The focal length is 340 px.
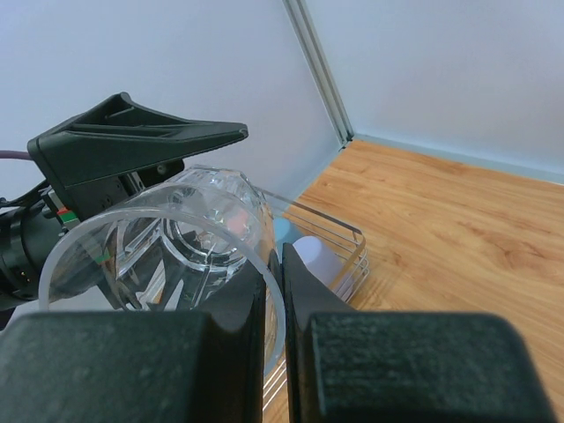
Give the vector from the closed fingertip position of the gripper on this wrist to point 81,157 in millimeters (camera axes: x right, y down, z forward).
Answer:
(-92, -45, 11)

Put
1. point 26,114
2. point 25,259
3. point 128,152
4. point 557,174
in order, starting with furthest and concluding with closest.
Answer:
1. point 557,174
2. point 26,114
3. point 25,259
4. point 128,152

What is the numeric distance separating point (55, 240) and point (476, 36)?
1.923ft

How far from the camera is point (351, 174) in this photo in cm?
76.6

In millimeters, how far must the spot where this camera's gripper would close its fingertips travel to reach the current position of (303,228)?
575

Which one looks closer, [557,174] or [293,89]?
[557,174]

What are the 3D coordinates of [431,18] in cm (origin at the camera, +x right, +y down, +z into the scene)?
(23.9, -29.9, 52.5)

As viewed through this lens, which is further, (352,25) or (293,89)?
(293,89)

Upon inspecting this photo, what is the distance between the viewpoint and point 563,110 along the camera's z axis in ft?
1.592

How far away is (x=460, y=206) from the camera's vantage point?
1.928 ft

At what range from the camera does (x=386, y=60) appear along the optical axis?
0.647 m

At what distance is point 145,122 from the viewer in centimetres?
18.8

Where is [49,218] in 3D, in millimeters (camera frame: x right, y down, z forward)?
(-129, 5, 191)

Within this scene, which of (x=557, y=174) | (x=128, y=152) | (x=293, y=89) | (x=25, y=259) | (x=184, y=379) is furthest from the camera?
(x=293, y=89)

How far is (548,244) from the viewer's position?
0.481m

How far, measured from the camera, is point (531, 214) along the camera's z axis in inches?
20.52

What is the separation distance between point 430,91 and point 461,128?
0.299 feet

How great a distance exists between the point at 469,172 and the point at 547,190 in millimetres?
124

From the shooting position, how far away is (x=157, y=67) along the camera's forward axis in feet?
1.930

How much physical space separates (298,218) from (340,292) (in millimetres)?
266

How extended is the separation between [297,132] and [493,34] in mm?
433

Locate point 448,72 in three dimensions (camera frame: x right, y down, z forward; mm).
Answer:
(288, -232, 570)

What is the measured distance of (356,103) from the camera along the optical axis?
798mm

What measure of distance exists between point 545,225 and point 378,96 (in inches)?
15.53

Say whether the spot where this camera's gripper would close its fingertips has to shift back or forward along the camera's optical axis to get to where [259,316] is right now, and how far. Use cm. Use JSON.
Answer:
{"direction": "back", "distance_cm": 6.8}

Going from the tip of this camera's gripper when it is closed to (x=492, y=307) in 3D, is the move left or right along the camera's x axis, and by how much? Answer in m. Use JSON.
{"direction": "right", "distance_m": 0.293}

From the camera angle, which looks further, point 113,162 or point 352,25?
point 352,25
